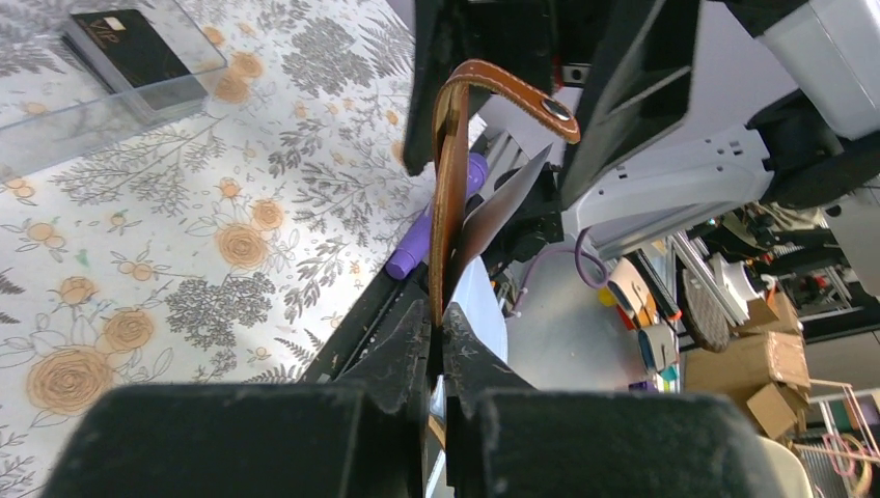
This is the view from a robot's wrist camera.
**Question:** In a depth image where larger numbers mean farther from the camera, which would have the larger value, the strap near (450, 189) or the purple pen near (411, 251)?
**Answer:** The purple pen.

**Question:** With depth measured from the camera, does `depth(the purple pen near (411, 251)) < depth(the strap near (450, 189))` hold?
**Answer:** No.

